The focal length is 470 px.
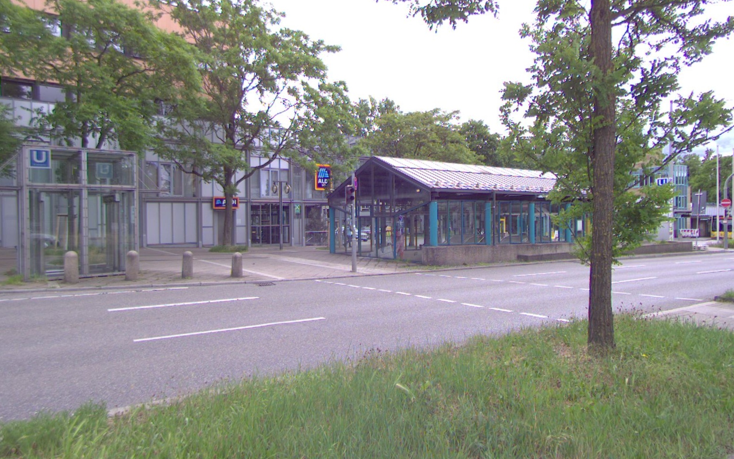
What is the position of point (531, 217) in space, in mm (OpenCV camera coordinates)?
(8094, -573, 23526)

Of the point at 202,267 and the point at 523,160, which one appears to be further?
the point at 202,267

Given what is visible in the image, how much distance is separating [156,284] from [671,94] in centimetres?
1140

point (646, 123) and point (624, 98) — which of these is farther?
point (646, 123)

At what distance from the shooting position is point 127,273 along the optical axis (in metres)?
12.6

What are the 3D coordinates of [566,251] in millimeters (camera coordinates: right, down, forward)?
(1980, 206, 4776)

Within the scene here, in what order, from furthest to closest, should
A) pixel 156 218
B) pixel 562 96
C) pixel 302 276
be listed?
pixel 156 218
pixel 302 276
pixel 562 96

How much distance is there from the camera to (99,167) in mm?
15223

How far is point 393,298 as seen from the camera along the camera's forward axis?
9588 mm

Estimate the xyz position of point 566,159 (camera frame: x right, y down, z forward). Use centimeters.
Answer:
(214, -72, 512)

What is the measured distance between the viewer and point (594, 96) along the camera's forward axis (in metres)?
4.07

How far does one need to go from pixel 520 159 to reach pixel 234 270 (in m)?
10.8

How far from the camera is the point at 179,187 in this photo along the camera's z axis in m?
28.3

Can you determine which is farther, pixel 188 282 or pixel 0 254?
pixel 0 254

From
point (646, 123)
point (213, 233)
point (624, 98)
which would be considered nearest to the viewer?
point (624, 98)

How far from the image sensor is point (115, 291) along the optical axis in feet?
35.0

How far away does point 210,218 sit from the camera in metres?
29.5

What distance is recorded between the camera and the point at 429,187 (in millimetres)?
18773

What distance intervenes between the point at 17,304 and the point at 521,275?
41.7ft

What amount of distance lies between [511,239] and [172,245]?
18180 millimetres

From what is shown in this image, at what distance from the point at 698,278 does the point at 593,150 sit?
1100 centimetres

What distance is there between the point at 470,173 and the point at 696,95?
1842 cm

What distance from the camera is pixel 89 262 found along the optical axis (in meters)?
15.1
